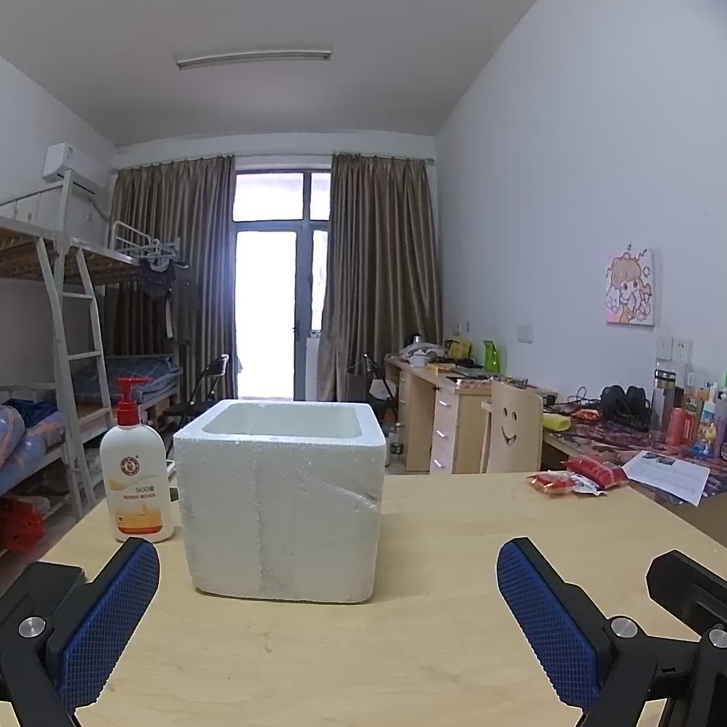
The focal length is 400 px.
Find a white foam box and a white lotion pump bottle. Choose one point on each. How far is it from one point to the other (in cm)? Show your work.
White foam box: at (284, 498), depth ≈ 31.7 cm
White lotion pump bottle: at (136, 469), depth ≈ 40.1 cm
Offset across the image ≈ 17.2 cm
Depth offset = 40.1 - 31.7 = 8.4 cm
Distance = √(offset across the image² + depth offset²) = √(17.2² + 8.4²) = 19.1 cm
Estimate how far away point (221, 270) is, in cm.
345.1
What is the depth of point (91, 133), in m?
2.56
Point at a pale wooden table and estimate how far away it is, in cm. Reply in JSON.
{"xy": [357, 655], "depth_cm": 27.7}
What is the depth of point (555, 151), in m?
1.43
